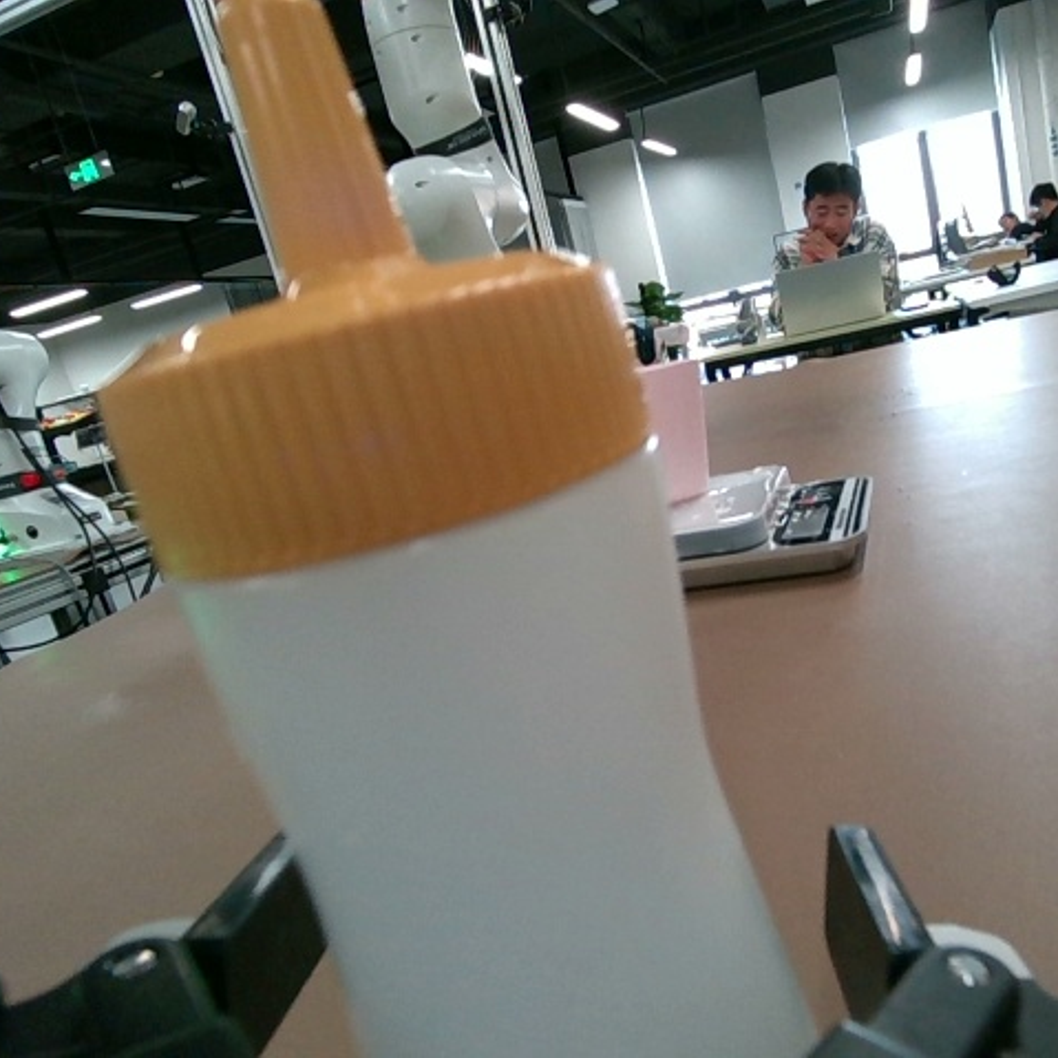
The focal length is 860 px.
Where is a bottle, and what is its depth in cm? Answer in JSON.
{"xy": [389, 462], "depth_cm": 6.5}
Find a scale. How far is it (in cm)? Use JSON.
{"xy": [758, 526], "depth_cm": 47.0}
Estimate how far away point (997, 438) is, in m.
0.678
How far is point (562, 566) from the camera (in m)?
0.075
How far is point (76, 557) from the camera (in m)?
1.374
